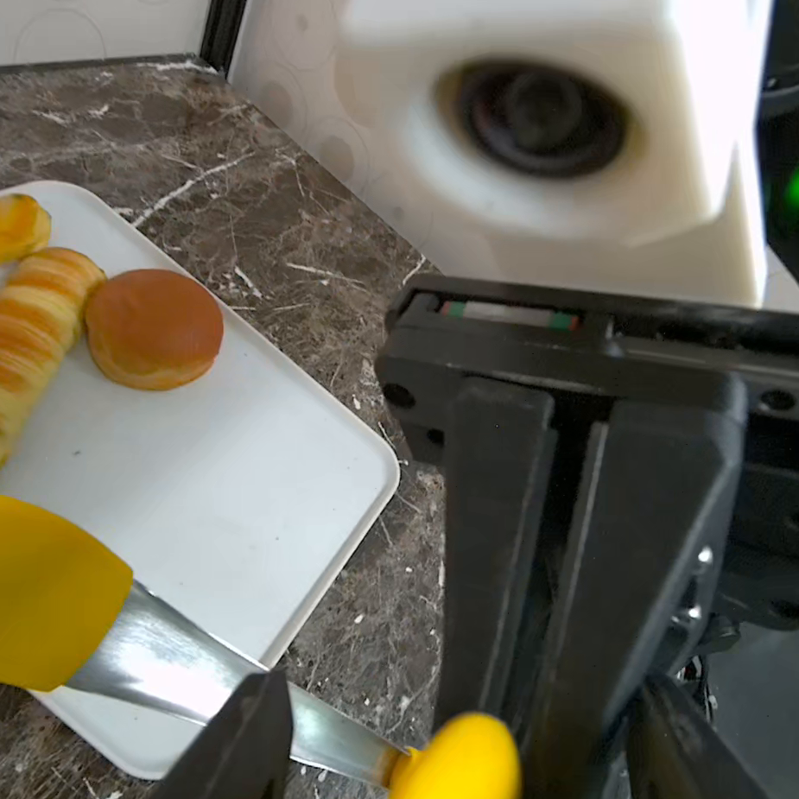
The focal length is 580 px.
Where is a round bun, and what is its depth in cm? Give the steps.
Pixel: (155, 314)
Opposite edges: (154, 269), (154, 389)
Size in pixels = 389 - 269 = 120 px
Actual size ~ 8.8 cm
Distance = focal length * actual size / size in pixels = 580 * 8.8 / 120 = 42.5 cm
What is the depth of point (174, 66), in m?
0.706
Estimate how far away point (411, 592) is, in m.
0.440
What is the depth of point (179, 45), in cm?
75.1
